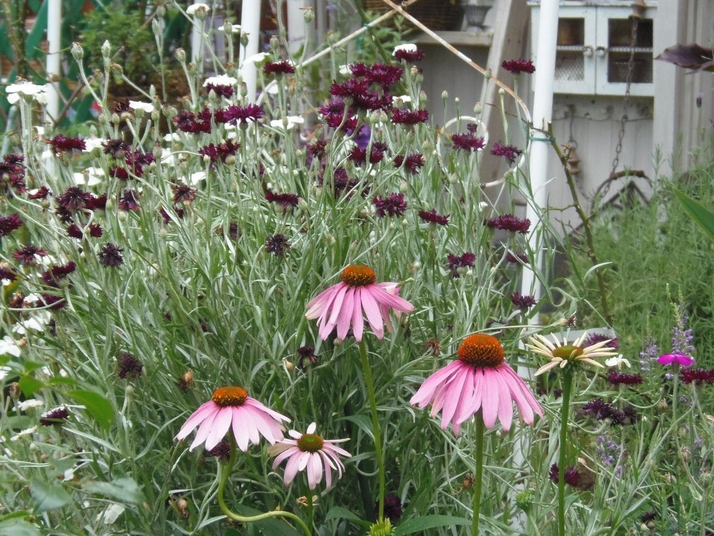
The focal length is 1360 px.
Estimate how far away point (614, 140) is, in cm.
343.8
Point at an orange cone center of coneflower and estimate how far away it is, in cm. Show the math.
Location: (481, 351)
Edge pixels: (458, 348), (504, 353)
Size in the image = √((504 − 458)² + (353 − 348)²) = 46 px
Real size ≈ 4.0 cm
Distance = focal length × real size / size in the image = 1360 × 4.0 / 46 = 118.3 cm
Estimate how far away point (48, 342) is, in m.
1.619
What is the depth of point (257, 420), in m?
1.224
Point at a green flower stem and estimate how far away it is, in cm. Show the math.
Location: (373, 425)
Edge pixels: (363, 339), (383, 517)
Size in the image = √((383 − 363)² + (517 − 339)²) = 179 px
Real size ≈ 16.5 cm
Distance = focal length × real size / size in the image = 1360 × 16.5 / 179 = 125.4 cm
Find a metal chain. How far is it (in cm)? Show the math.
Location: (627, 93)
Edge pixels: (611, 176), (636, 18)
Size in the image = √((636 − 611)² + (176 − 18)²) = 160 px
Real size ≈ 38.6 cm
Distance = focal length × real size / size in the image = 1360 × 38.6 / 160 = 328.1 cm
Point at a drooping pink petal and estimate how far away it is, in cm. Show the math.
Location: (489, 399)
Edge pixels: (487, 367), (490, 427)
Size in the image = √((490 − 487)² + (427 − 367)²) = 60 px
Real size ≈ 5.1 cm
Distance = focal length × real size / size in the image = 1360 × 5.1 / 60 = 115.6 cm
